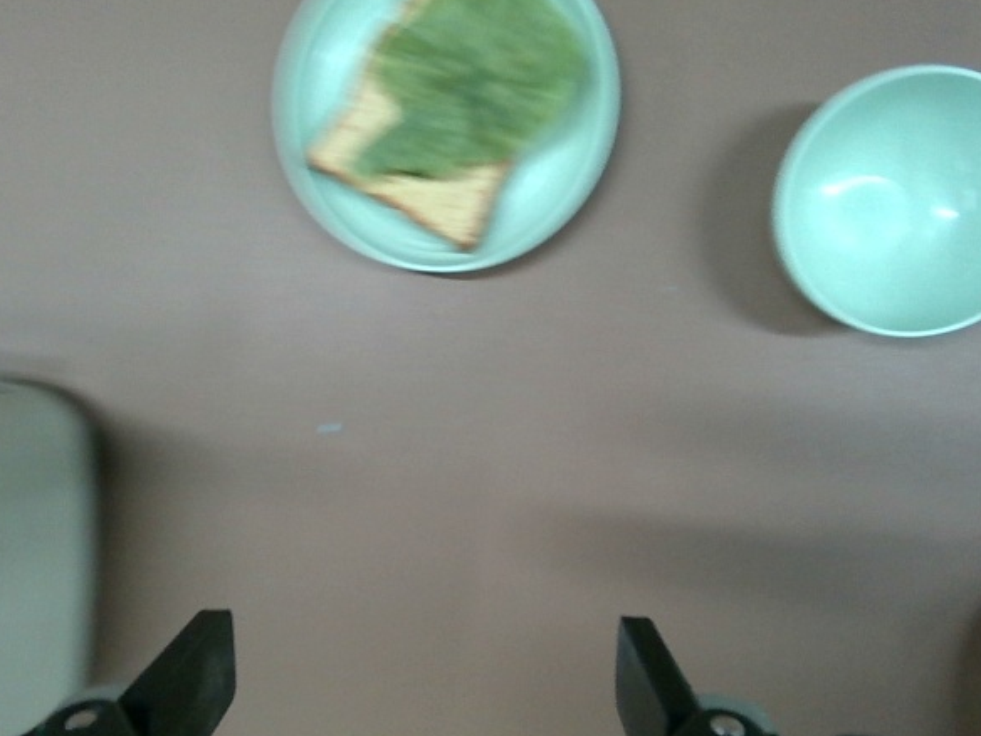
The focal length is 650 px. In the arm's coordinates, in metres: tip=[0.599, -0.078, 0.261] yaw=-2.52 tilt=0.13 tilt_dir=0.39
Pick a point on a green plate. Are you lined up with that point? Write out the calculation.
Green plate: at (311, 147)
Where the gripper would land: (503, 477)
Error right in the picture ≈ -0.115 m
Error up in the picture ≈ 0.209 m
Picture right, in the arm's axes = (cos(yaw), sin(yaw)) = (cos(-2.52), sin(-2.52)) = (-0.813, -0.582)
Picture up, in the arm's axes = (-sin(yaw), cos(yaw)) = (0.582, -0.813)
Move = error right × picture right + error up × picture up = -0.115 × (-0.813, -0.582) + 0.209 × (0.582, -0.813) = (0.215, -0.103) m
Goal = tip + move = (0.599, -0.078) + (0.215, -0.103) = (0.814, -0.181) m
Distance to move = √(0.215² + (-0.103)²) = 0.238 m
Lined up (within 0.02 m)? 0.238 ≥ 0.02, so no
